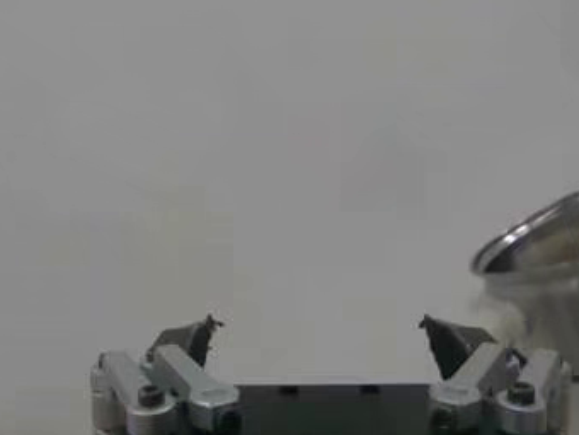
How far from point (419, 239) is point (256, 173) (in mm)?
218

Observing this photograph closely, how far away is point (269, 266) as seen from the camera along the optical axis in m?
0.700

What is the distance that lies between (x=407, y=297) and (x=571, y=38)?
38.3 centimetres

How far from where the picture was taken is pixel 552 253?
1.615 feet

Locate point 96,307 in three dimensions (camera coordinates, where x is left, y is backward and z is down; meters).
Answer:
(0.243, -0.706, 0.113)

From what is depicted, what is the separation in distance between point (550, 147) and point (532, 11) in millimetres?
172

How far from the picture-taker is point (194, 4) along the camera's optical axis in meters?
0.680

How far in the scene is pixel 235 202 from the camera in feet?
2.282

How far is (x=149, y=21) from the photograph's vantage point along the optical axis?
0.683m

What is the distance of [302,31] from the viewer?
2.234ft

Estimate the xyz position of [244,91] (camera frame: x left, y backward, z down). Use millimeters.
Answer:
(56, -687, -155)

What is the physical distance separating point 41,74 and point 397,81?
1.453 ft

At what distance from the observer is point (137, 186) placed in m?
0.697

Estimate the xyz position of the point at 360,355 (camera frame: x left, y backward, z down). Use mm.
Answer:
(-88, -708, 172)

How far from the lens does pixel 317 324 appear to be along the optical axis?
2.310 feet

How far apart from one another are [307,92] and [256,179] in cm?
12.4

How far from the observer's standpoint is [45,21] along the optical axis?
68.7cm

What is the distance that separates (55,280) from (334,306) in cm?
35.2
